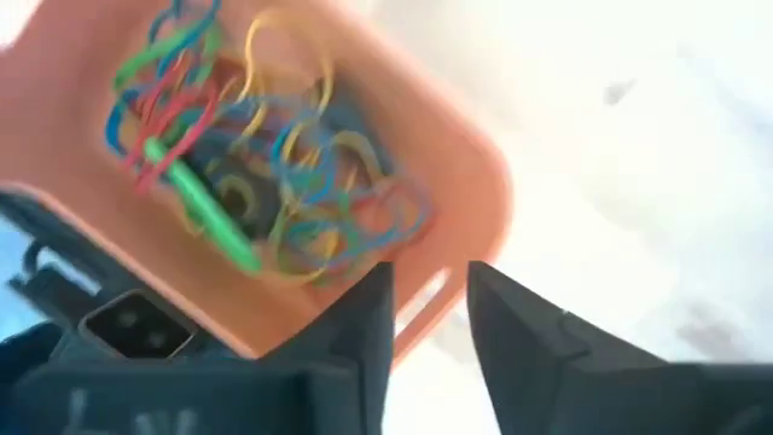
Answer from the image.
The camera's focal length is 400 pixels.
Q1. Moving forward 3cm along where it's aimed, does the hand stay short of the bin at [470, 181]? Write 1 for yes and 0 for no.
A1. 1

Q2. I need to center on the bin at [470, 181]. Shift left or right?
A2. right

